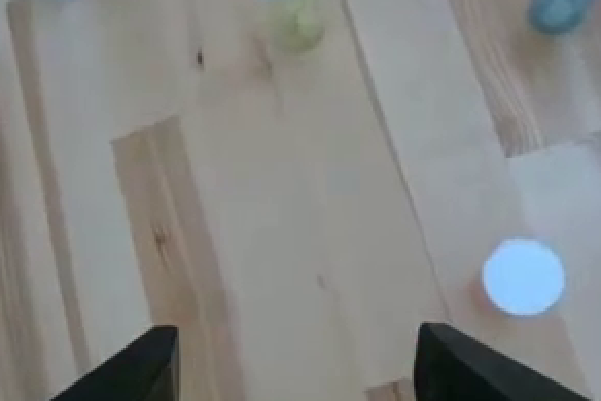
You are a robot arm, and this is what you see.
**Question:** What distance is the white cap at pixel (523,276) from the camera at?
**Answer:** ~22.8 cm

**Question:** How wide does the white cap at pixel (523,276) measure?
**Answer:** ~2.7 cm

